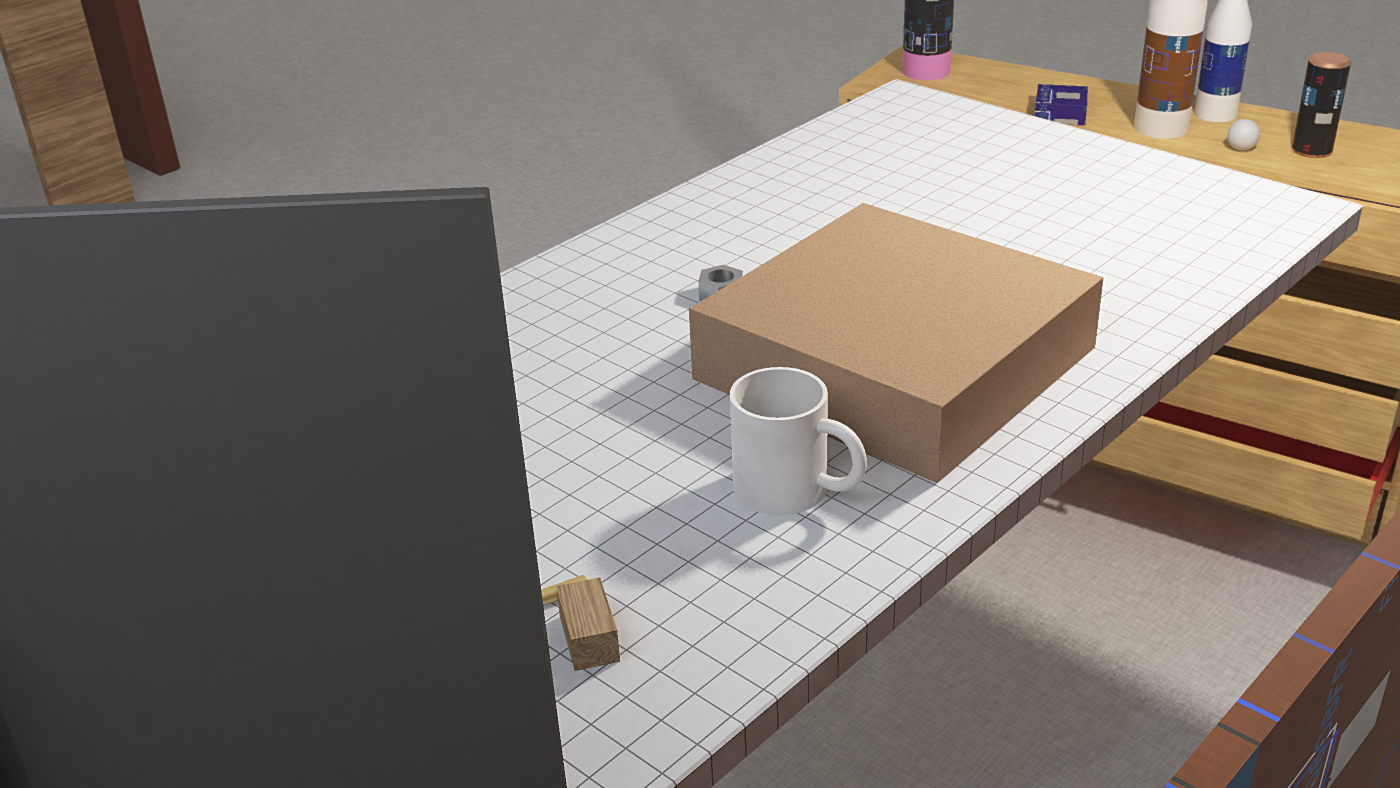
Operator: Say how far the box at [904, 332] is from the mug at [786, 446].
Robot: I'd say 0.170 m.
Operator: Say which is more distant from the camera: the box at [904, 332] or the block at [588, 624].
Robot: The box, by depth.
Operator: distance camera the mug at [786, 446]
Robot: The depth is 1.043 m.
